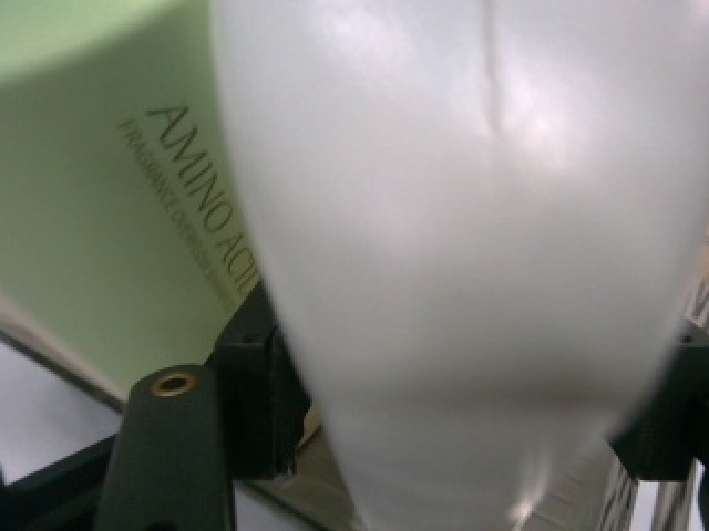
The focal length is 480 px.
Work out how far the point at (x=111, y=321) is from the camera's viewpoint. Answer: The camera is 118 mm from the point at (x=111, y=321).
In terms of distance from the camera, does the point at (x=149, y=410) exceed the green bottle at pixel (x=72, y=167)? Answer: no
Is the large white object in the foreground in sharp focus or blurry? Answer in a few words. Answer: Mostly blurry
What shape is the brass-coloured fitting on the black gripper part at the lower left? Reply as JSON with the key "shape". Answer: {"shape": "ring"}
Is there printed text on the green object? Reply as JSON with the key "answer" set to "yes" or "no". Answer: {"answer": "yes"}
